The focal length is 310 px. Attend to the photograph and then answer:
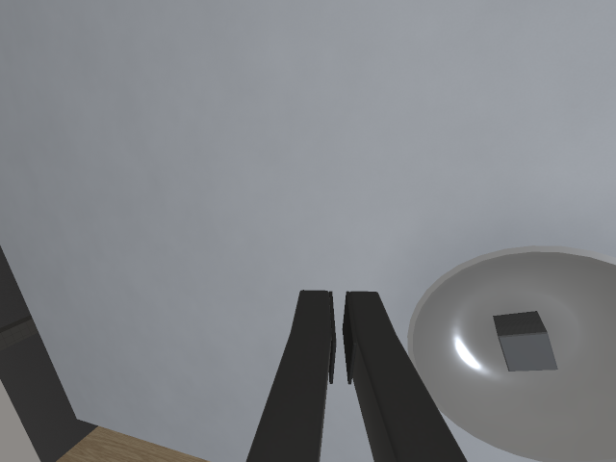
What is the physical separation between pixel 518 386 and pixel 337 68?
22.4cm

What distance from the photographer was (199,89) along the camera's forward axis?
22.9cm

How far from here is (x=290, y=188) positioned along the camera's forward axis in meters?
0.222

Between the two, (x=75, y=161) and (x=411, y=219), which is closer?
(x=411, y=219)

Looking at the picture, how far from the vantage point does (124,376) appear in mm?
394

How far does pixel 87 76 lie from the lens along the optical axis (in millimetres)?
272

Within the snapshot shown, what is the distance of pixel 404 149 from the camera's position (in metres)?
0.183

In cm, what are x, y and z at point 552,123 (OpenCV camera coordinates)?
(12.2, -5.3, 15.2)

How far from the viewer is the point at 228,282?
273 mm

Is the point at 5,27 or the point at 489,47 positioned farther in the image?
the point at 5,27

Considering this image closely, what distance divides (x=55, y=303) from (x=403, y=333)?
0.454 meters

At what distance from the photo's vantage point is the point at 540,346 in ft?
0.522

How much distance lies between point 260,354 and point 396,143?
0.707ft

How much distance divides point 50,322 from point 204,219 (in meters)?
0.355

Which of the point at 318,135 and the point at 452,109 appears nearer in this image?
the point at 452,109

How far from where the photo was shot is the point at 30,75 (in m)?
0.303

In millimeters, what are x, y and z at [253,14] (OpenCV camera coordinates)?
(-35, -139, 197)
